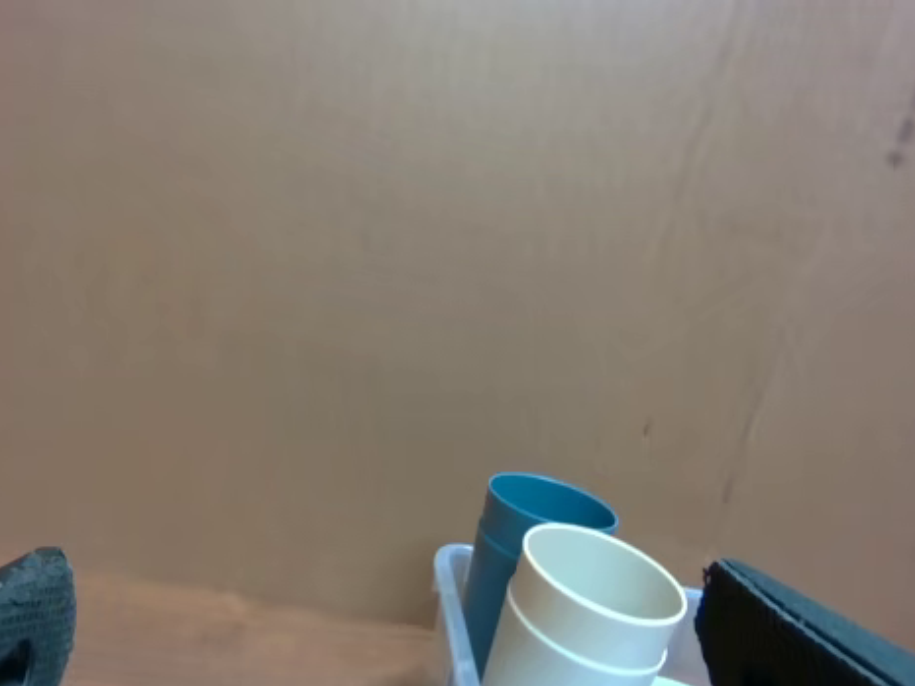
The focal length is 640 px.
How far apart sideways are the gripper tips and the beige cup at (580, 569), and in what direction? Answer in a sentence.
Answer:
The arm's lateral step to align the jaws with the beige cup at (580, 569) is 0.114 meters right.
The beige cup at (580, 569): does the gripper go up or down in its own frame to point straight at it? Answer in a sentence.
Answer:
In gripper coordinates, pointing straight at the beige cup at (580, 569) requires the gripper to move down.
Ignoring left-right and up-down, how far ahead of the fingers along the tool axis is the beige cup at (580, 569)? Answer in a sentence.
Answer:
Along the gripper's pointing direction, the beige cup at (580, 569) lies ahead of the fingertips by 0.219 meters.
